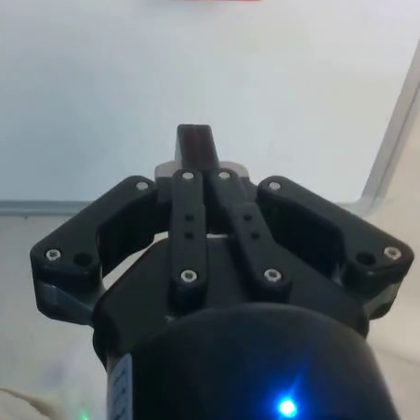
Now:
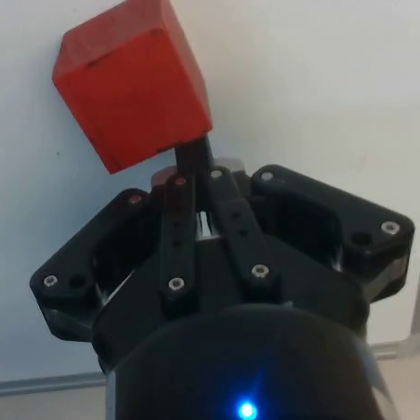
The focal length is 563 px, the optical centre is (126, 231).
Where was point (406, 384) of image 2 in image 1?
hidden
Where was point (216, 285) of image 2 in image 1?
moved
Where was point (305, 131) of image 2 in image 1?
out of view
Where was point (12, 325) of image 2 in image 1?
[22, 140]
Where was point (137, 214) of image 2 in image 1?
moved
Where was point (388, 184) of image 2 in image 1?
[383, 40]
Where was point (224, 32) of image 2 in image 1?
out of view
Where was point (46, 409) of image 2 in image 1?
[31, 236]
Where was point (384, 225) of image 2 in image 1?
moved
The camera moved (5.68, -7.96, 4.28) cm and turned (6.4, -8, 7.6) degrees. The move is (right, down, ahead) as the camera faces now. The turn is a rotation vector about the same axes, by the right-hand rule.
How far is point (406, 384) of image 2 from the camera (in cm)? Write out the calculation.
Match in image 1: hidden, so can't triangulate
Depth ≈ 41.6 cm
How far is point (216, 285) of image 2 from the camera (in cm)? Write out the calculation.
Match in image 1: it moved, so can't triangulate
Depth ≈ 14.0 cm
